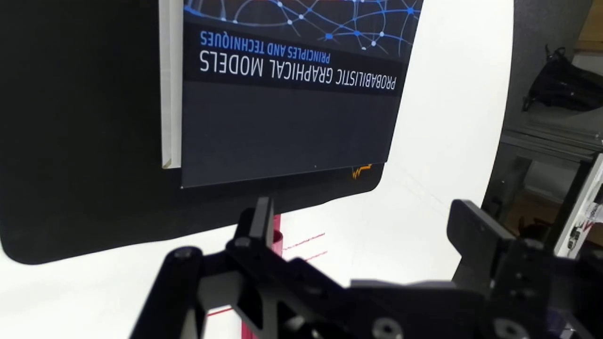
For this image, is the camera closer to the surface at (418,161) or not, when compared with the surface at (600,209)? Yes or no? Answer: Yes
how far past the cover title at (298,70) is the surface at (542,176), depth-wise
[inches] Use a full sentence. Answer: The distance from the camera to the surface at (542,176) exceeds that to the cover title at (298,70) by 116.8 inches.
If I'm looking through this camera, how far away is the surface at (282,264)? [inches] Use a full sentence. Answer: The camera sees the surface at (282,264) at a depth of 3.9 inches.
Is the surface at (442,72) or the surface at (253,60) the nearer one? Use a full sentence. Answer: Of the two, the surface at (442,72) and the surface at (253,60), the one nearest the camera is the surface at (253,60).
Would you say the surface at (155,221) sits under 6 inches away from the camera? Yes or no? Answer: No
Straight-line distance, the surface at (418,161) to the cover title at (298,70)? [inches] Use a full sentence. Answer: From the surface at (418,161) to the cover title at (298,70) it is 12.2 inches.
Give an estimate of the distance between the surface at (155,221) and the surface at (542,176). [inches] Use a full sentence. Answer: As the crow flies, the surface at (155,221) to the surface at (542,176) is 152.8 inches.
